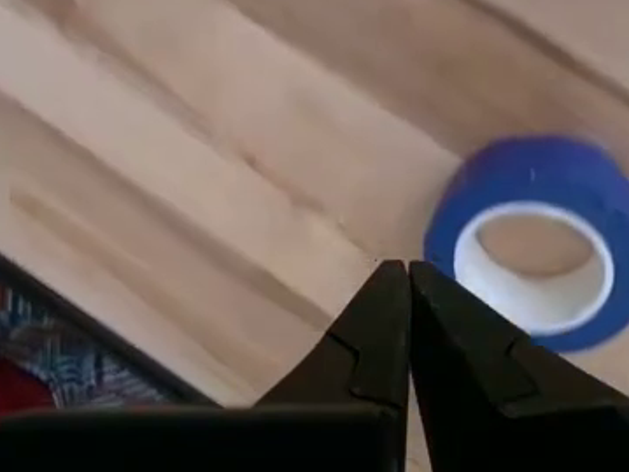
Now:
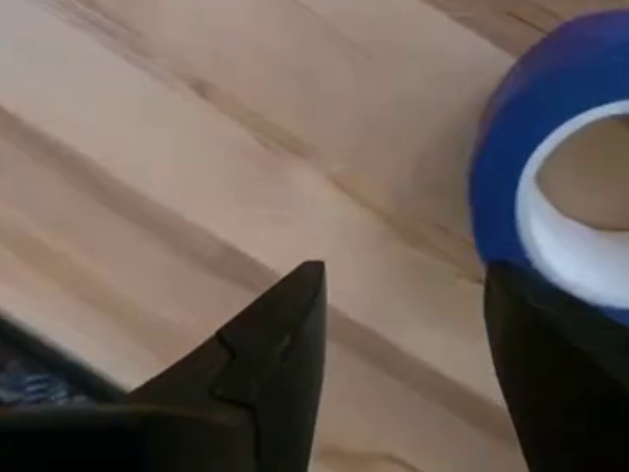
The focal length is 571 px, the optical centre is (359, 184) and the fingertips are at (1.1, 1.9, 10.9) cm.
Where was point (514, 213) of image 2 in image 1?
[453, 261]
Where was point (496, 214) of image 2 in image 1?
[441, 261]
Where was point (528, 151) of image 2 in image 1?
[462, 224]
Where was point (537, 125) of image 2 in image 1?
[470, 209]
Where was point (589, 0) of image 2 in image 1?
[509, 127]
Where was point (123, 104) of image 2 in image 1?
[193, 166]
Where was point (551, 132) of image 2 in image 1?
[473, 216]
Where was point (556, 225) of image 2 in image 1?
[486, 269]
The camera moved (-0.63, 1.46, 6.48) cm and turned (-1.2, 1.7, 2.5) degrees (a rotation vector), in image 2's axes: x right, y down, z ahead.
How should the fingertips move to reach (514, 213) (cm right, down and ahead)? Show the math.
Same point in image 1: (453, 261)
Lens distortion: small
Corrected for the turn = (453, 261) rotated by (1.2, -1.7, -2.5) degrees = (438, 245)
Parallax in x = 438 - 514 = -76 px
Pixels from centre = 438 - 359 = 79 px
Depth = (focal length * move right - pixels from centre * move ahead) / parallax = (571 * (-0.63) - 79 * 6.48) / (-76) = (-359.73 - 511.92) / (-76) = -871.65 / (-76) = 11.5 cm
Right of the camera = (x - centre x) * depth / focal length = (514 - 359) * 11.5 / 571 = 3.1 cm
Down from the camera = (y - centre y) * depth / focal length = (213 - 184) * 11.5 / 571 = 0.6 cm
From the fingertips = (right, down, depth) - fingertips = (3.1, 0.6, 11.5) - (1.1, 1.9, 10.9) = (2.0, -1.3, 0.6) cm
Would closing now pinch that exact spot? maybe
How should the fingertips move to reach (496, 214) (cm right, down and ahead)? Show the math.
Same point in image 1: (441, 261)
Lens distortion: small
Corrected for the turn = (441, 261) rotated by (1.2, -1.7, -2.5) degrees = (427, 245)
Parallax in x = 427 - 496 = -69 px
Pixels from centre = 427 - 359 = 68 px
Depth = (focal length * move right - pixels from centre * move ahead) / parallax = (571 * (-0.63) - 68 * 6.48) / (-69) = (-359.73 - 440.64) / (-69) = -800.37 / (-69) = 11.6 cm
Right of the camera = (x - centre x) * depth / focal length = (496 - 359) * 11.6 / 571 = 2.8 cm
Down from the camera = (y - centre y) * depth / focal length = (214 - 184) * 11.6 / 571 = 0.6 cm
From the fingertips = (right, down, depth) - fingertips = (2.8, 0.6, 11.6) - (1.1, 1.9, 10.9) = (1.7, -1.3, 0.7) cm
Would closing now pinch that exact spot? maybe
